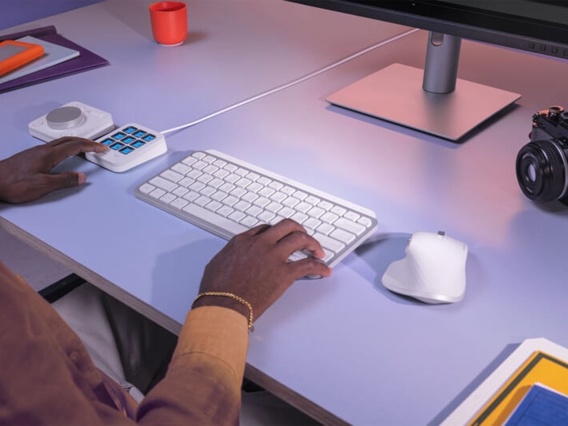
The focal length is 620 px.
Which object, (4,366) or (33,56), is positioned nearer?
(4,366)

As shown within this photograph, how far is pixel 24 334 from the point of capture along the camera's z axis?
442mm

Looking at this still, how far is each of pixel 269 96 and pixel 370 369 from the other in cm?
63

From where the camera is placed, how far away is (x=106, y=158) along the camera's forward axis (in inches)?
36.2

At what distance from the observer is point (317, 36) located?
1.36 m

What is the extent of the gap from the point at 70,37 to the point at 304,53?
0.54 metres

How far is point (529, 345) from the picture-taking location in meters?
0.61

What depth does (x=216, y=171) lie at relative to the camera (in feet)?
2.83

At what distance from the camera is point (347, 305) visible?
672mm

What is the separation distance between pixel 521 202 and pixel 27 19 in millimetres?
1262

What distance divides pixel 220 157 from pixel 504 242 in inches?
15.8

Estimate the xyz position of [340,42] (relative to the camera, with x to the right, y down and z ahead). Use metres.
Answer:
(0.12, -0.36, 1.32)

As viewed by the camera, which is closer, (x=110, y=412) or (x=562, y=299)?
(x=110, y=412)

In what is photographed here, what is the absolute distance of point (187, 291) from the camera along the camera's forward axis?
2.29 feet

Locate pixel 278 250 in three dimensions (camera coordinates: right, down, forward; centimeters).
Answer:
(-1, 4, 70)

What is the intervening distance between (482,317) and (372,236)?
175 mm

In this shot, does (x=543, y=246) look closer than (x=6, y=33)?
Yes

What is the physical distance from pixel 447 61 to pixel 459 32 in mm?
141

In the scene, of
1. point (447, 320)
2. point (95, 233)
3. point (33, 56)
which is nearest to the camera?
point (447, 320)

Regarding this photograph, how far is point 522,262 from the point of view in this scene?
724mm

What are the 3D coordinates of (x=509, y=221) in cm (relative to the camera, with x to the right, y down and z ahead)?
(29, 1, 79)

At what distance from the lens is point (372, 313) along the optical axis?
0.66 metres

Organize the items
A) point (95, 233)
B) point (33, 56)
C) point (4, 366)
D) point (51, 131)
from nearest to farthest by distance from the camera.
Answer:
point (4, 366)
point (95, 233)
point (51, 131)
point (33, 56)
